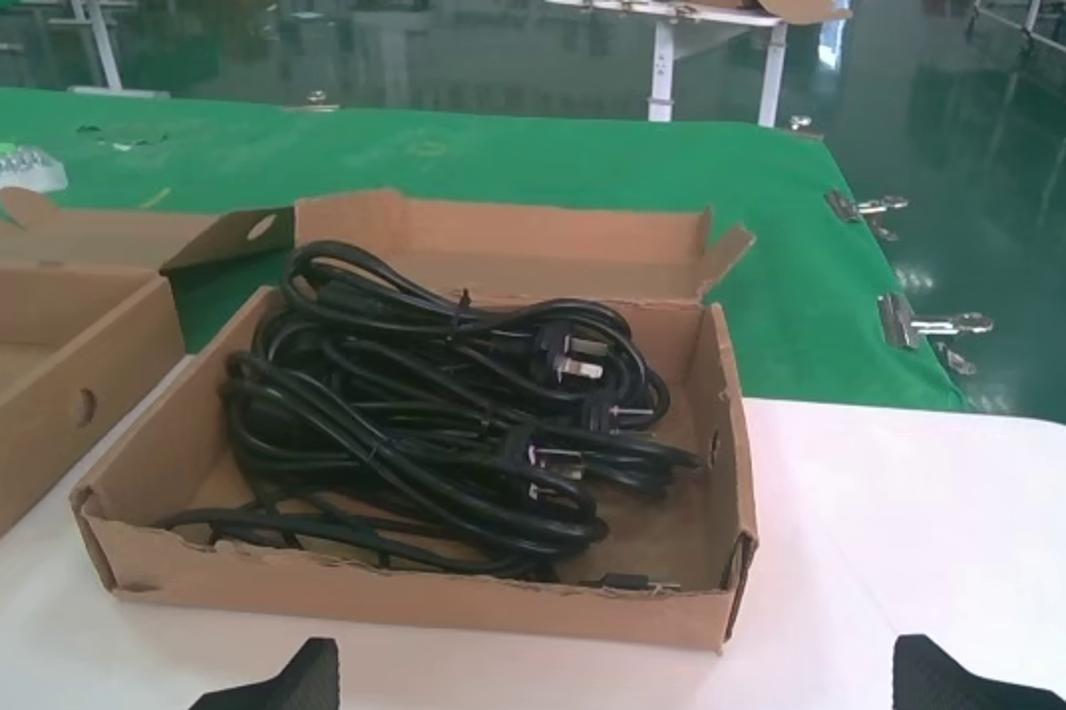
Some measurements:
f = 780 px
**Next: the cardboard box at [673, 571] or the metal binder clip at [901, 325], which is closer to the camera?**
the cardboard box

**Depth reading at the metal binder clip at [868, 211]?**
67.4 cm

